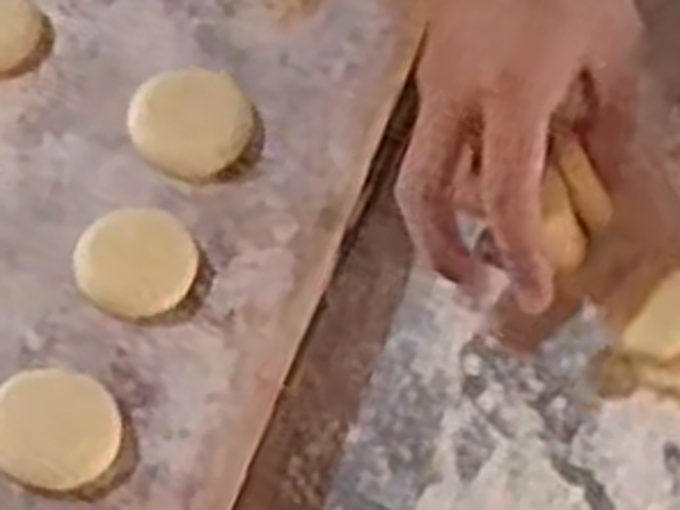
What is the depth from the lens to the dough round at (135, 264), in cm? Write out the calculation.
Edge pixels: (72, 263), (200, 263)
True span parallel to the image plane ≈ 5.1 cm
Apparent span = 200 - 72 = 128 px
Focal length ≈ 1590 px
Depth = focal length · true span / apparent span = 1590 · 5.1 / 128 = 63.4 cm
